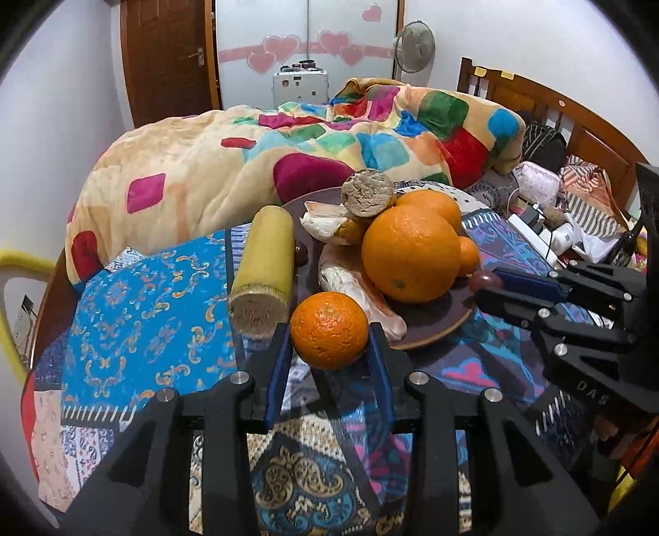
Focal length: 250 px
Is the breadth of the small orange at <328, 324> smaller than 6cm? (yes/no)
yes
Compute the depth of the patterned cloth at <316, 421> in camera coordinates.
around 12.6cm
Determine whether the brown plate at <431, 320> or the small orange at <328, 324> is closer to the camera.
the small orange
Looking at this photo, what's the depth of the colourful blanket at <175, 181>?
around 39.2cm
